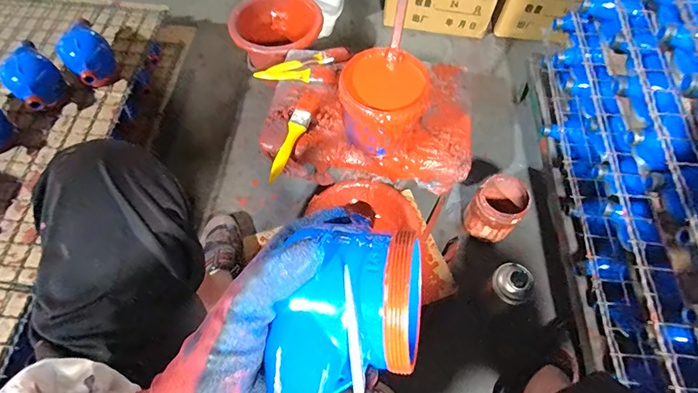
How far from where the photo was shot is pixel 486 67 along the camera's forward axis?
1062 mm

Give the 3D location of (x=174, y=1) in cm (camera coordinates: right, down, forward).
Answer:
(-55.3, -61.9, 123.8)

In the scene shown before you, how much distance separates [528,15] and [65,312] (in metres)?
1.167

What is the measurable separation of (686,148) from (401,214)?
0.435 metres

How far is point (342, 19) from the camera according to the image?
3.777ft

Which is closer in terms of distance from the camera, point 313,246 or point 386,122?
point 313,246

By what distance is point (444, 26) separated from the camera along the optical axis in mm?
1089

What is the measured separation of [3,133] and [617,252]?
1045 mm

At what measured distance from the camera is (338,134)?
726mm

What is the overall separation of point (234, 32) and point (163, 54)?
0.590ft

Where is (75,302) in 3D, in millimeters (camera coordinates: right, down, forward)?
(-229, 89, 327)

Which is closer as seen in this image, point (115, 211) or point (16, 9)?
point (115, 211)

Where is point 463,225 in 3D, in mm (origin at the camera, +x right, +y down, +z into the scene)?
(242, 61, 825)

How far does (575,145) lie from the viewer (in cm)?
72.6

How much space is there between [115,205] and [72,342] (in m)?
0.117

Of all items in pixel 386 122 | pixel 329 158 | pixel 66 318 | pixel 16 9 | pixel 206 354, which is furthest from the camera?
pixel 16 9

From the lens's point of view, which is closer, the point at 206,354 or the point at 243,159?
the point at 206,354

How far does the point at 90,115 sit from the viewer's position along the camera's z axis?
0.721 metres

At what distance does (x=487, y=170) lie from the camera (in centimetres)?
88.8

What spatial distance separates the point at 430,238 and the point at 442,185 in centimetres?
13.0

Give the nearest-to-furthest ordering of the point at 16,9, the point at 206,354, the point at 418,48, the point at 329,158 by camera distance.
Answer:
1. the point at 206,354
2. the point at 329,158
3. the point at 16,9
4. the point at 418,48

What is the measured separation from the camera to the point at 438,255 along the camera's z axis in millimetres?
788

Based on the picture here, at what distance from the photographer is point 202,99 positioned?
3.298 feet
